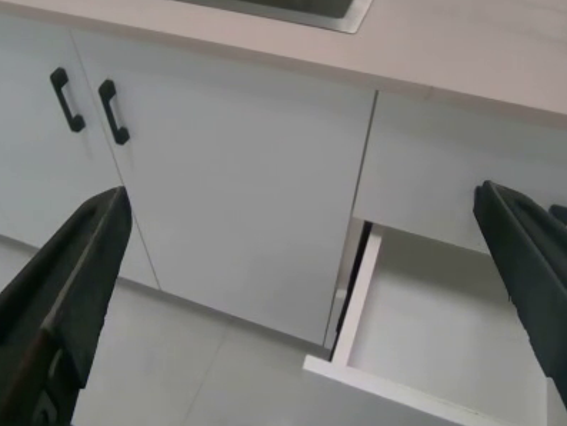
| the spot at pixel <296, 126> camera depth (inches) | 23.0 |
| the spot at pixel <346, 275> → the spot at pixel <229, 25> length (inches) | 16.9 |
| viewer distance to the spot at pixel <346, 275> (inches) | 30.9 |
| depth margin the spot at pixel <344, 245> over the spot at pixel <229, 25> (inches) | 7.3 |
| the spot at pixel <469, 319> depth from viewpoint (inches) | 30.5 |
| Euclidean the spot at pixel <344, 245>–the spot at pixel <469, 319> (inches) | 9.6 |
